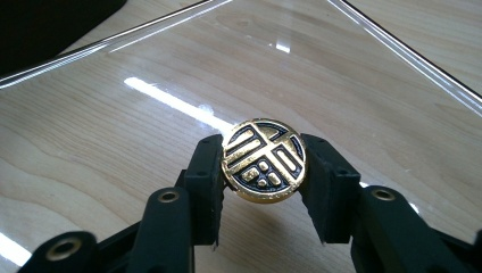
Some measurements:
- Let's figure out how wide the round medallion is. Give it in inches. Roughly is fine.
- approx. 1 inch
